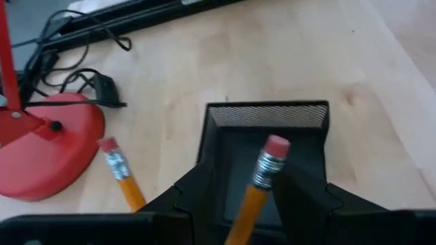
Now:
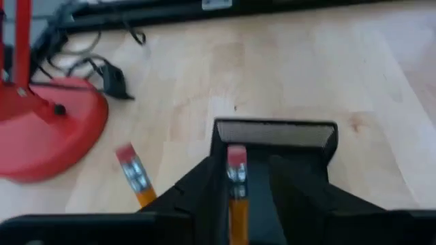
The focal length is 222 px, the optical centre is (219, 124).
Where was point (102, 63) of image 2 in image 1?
[92, 75]
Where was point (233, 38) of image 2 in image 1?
[217, 29]
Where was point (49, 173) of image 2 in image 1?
[55, 188]
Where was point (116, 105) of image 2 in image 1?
[111, 113]
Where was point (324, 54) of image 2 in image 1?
[310, 30]
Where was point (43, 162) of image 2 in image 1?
[48, 178]
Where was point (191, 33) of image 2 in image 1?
[175, 30]
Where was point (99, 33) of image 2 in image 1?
[87, 46]
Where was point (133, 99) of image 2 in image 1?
[126, 104]
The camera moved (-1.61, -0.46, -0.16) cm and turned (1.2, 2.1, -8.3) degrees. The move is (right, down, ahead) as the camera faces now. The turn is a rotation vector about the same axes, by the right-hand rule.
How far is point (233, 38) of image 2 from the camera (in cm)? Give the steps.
Match in image 1: (217, 29)
Lens distortion: small
Corrected for the turn = (217, 29) rotated by (-1.2, -2.1, 8.3) degrees = (222, 35)
Disparity in x = 222 - 233 = -11 px
Pixels from centre = 222 - 219 = 3 px
Depth = (focal length * move right - pixels from centre * move ahead) / disparity = (222 * (-1.61) - 3 * (-0.16)) / (-11) = (-357.42 - (-0.48)) / (-11) = -356.94 / (-11) = 32.4 cm
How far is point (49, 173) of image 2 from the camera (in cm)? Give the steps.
Match in image 1: (55, 188)
Lens distortion: small
Corrected for the turn = (55, 188) rotated by (-1.2, -2.1, 8.3) degrees = (33, 169)
Disparity in x = 33 - 49 = -16 px
Pixels from centre = 33 - 219 = -186 px
Depth = (focal length * move right - pixels from centre * move ahead) / disparity = (222 * (-1.61) - (-186) * (-0.16)) / (-16) = (-357.42 - 29.76) / (-16) = -387.18 / (-16) = 24.2 cm
